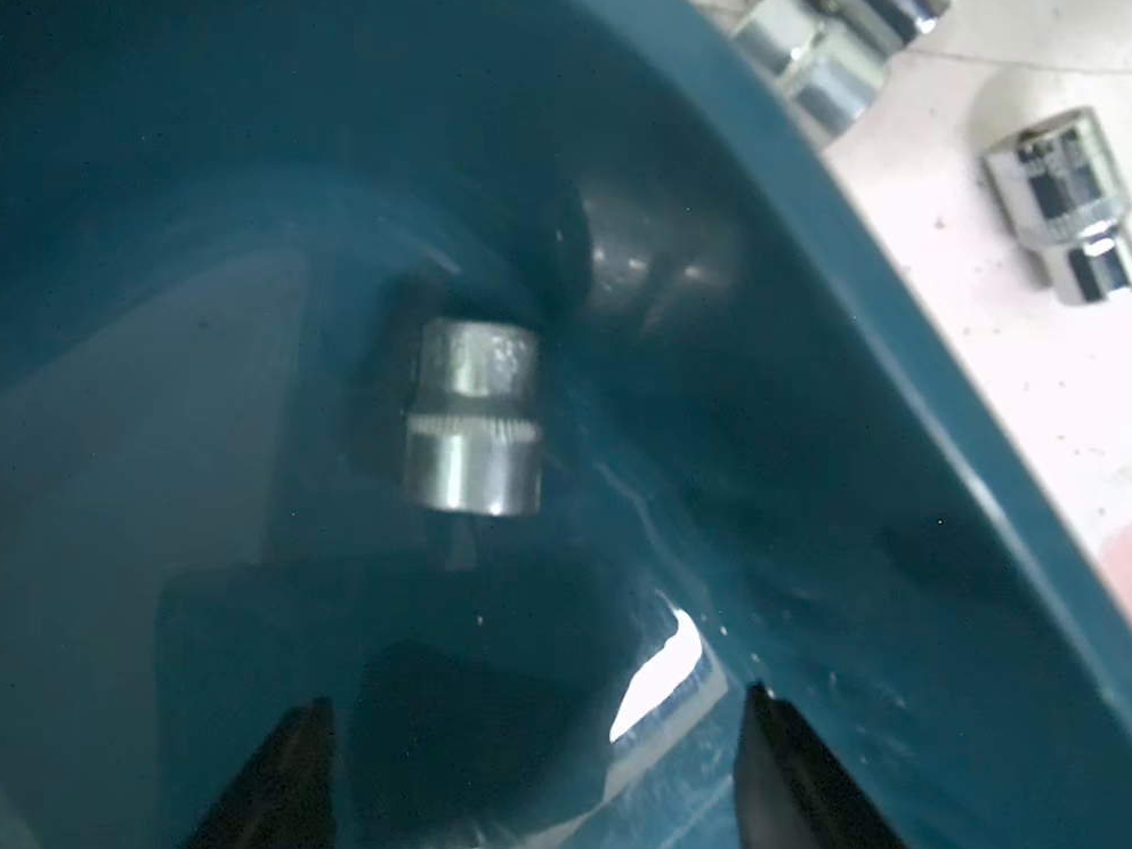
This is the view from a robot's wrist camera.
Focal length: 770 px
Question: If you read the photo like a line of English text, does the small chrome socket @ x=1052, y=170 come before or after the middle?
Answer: after

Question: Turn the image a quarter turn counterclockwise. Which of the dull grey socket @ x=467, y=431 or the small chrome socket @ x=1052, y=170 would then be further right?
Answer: the dull grey socket

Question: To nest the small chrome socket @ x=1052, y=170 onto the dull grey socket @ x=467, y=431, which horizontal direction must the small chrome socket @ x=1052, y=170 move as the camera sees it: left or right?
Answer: left

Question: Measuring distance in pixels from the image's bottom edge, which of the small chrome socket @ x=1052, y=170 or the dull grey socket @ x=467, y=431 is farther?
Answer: the small chrome socket

